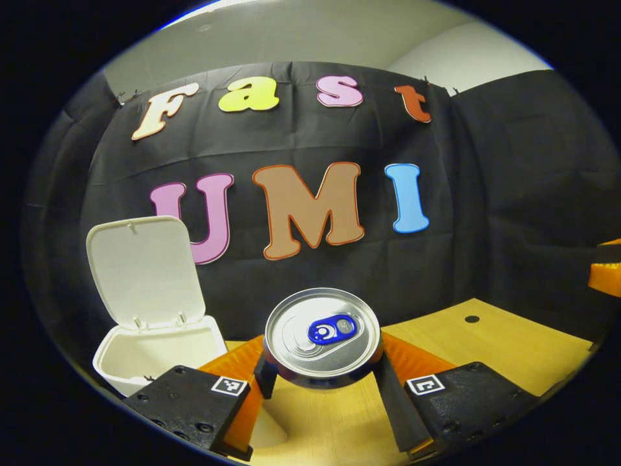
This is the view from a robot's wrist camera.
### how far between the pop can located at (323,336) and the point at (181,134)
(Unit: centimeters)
Around 78.8cm.

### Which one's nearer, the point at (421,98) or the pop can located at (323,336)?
It's the pop can located at (323,336).

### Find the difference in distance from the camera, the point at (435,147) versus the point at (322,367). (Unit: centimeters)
52.8cm behind.

